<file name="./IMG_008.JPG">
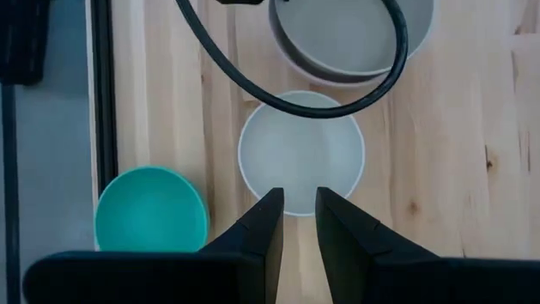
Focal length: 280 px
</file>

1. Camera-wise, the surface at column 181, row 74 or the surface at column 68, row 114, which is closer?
That would be the surface at column 181, row 74.
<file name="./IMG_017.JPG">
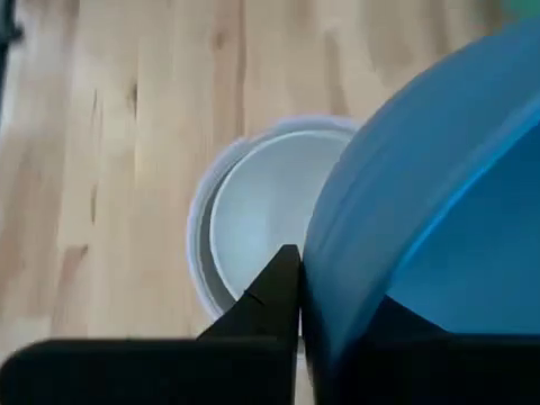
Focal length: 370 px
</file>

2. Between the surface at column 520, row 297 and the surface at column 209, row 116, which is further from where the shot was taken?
The surface at column 209, row 116 is the more distant one.
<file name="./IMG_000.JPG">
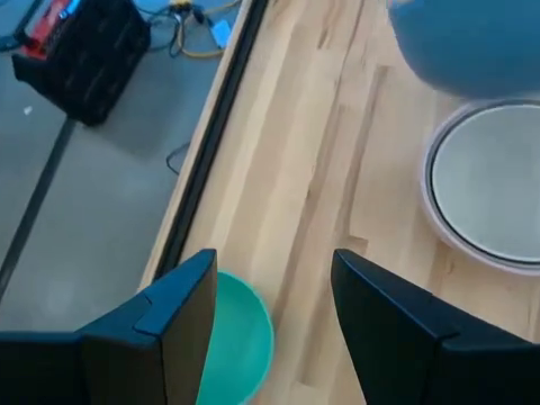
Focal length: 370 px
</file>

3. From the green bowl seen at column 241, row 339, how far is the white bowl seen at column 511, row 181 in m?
Close to 0.350 m.
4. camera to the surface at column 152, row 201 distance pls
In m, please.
It's 1.507 m away.
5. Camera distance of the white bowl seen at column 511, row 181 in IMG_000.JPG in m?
It's roughly 0.407 m from the lens.
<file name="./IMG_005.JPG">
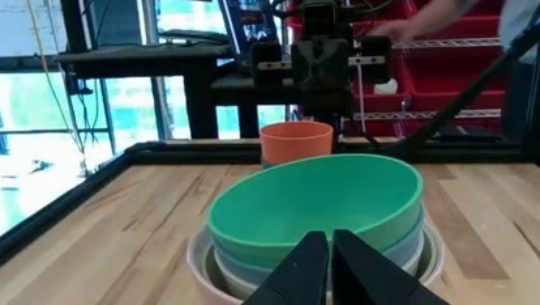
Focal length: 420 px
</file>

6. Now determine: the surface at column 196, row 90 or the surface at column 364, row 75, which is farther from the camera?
The surface at column 196, row 90.
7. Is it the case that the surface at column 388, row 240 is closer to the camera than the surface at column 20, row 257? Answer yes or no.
yes
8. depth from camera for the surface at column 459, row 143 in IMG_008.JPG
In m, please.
Roughly 0.381 m.
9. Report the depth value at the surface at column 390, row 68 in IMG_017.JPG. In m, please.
Looks like 0.388 m.
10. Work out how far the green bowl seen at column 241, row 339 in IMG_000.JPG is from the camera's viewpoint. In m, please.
It's roughly 0.446 m from the lens.
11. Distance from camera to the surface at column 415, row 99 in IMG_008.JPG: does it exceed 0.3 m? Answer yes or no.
yes
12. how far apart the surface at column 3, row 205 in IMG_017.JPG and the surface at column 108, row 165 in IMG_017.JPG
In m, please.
I get 0.138 m.
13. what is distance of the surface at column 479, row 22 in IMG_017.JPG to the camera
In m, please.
Approximately 0.384 m.
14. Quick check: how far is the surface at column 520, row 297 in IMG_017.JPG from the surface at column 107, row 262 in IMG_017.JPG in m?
It comes to 0.367 m.
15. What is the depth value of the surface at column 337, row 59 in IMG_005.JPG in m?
Maybe 0.543 m.
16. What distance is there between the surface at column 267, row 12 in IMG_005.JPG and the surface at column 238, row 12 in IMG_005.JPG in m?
About 0.172 m apart.
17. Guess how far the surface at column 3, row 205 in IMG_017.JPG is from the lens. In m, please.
Its depth is about 0.424 m.
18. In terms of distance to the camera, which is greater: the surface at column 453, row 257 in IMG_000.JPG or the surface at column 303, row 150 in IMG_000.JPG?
The surface at column 303, row 150 in IMG_000.JPG is further.
